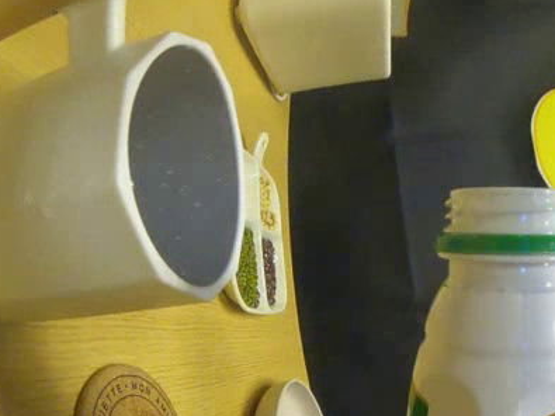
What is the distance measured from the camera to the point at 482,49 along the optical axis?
0.941 metres

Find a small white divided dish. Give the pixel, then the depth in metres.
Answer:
(257, 242), 0.529 metres

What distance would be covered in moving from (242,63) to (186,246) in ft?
1.633

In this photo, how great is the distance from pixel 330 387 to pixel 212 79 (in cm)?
73.7

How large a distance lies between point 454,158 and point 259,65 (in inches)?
17.60

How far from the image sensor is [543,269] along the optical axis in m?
0.088

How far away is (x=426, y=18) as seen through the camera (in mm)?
998

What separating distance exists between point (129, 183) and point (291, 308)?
57.0cm

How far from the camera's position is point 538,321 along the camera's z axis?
3.31 inches

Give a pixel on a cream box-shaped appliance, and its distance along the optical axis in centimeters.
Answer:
(319, 10), 49.9 centimeters

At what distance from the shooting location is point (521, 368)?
81 millimetres

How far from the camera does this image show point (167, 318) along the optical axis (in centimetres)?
33.2

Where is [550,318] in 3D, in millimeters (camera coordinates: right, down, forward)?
(58, 27, 84)

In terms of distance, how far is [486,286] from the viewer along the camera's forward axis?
0.093 meters

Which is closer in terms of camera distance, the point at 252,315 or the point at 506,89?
the point at 252,315

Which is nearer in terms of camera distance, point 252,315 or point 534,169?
point 252,315

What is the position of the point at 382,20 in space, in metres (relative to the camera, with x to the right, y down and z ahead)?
(0.100, -0.267, 0.528)

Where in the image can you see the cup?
(69,179)

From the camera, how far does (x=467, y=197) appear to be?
0.102 meters

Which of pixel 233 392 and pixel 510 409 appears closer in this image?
pixel 510 409
